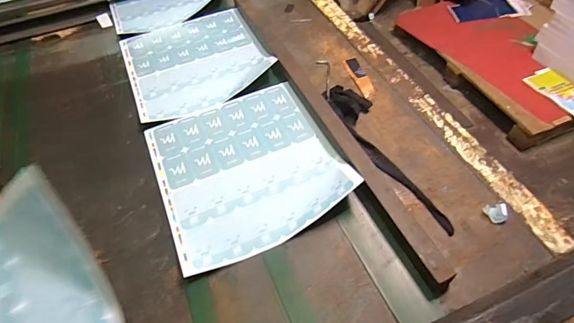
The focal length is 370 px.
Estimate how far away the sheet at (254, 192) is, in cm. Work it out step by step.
Edge pixels: (175, 246), (364, 179)
Real size ≈ 41.5 cm
Size in the image = sqrt((364 - 175)^2 + (246 - 179)^2) = 201 px
Distance = focal length * real size / size in the image = 370 * 41.5 / 201 = 76.4 cm
